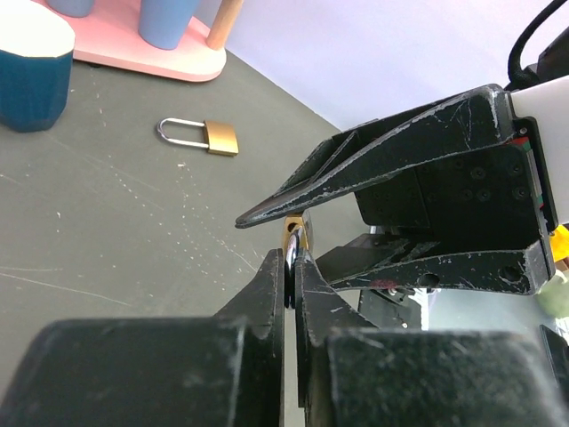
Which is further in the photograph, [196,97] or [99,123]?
[196,97]

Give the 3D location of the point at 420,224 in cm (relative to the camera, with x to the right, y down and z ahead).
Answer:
(7.0, 0.6, 18.4)

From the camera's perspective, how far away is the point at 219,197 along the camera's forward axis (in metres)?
0.471

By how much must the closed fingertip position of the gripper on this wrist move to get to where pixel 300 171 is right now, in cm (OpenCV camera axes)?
(0.6, -4.3, 4.6)

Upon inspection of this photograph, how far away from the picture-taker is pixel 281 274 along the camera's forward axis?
0.111 meters

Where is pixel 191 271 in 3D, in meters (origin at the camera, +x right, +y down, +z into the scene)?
(-0.111, 0.065, 0.393)

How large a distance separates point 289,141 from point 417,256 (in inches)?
19.18

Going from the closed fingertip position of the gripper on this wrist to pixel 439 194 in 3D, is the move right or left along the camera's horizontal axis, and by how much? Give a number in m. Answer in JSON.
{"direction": "right", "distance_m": 0.072}

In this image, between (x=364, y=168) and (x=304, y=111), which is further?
(x=304, y=111)

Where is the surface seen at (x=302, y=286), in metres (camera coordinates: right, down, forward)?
(0.004, 0.021, 0.101)

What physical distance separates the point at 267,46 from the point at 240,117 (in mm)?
211

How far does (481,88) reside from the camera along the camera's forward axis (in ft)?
0.409

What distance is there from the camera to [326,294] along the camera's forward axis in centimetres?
9.4

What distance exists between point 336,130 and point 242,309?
685 mm

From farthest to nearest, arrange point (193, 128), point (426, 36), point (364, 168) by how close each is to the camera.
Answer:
point (426, 36) → point (193, 128) → point (364, 168)

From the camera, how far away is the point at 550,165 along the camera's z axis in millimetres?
138

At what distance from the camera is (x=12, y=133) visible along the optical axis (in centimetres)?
37.1

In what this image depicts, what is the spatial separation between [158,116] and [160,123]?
0.020m

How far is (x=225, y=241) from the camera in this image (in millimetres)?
439

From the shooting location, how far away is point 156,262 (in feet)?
1.241

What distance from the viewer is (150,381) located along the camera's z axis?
0.100 ft

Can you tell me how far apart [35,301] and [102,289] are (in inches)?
2.12

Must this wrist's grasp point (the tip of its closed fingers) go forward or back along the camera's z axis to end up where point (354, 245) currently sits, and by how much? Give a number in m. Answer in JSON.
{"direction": "forward", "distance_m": 0.047}

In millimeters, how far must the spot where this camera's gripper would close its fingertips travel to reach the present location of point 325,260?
43

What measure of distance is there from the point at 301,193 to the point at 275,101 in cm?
54.6

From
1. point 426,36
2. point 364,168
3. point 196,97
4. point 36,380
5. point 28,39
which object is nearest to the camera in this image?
point 36,380

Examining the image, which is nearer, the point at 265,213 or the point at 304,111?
the point at 265,213
